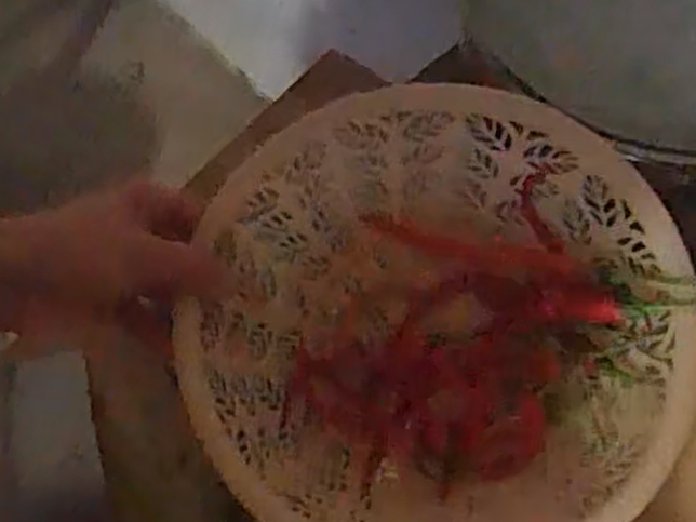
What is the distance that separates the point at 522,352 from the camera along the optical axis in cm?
49.2

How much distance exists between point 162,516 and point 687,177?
0.433 m

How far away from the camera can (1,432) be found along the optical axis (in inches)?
24.52

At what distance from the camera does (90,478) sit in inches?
24.05

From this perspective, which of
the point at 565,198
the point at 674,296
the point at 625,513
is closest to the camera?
the point at 625,513

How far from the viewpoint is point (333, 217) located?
52.3cm

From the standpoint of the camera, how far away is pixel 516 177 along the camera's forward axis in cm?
51.0

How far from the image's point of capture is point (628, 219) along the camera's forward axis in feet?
1.558

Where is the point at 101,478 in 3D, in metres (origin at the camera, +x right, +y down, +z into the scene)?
(-0.176, 0.154, 0.611)

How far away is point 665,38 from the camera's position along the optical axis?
636 millimetres

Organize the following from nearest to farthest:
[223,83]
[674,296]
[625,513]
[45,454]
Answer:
[625,513]
[674,296]
[45,454]
[223,83]

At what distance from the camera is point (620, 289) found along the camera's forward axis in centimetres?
46.8

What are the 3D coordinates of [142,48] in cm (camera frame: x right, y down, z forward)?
(-41.1, -42.5, 168.7)

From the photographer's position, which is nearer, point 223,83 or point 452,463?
point 452,463

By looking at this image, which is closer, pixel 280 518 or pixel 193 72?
pixel 280 518

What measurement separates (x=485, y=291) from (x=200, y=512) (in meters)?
0.259

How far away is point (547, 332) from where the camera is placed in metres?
0.487

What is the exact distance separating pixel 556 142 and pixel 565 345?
11.3 cm

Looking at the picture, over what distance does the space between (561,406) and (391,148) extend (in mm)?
175

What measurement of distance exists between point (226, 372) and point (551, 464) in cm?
18.4

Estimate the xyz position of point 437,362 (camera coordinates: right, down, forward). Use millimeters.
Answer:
(51, 58, 501)

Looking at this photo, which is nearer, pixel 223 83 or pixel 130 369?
pixel 130 369

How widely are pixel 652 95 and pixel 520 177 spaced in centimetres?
21.6
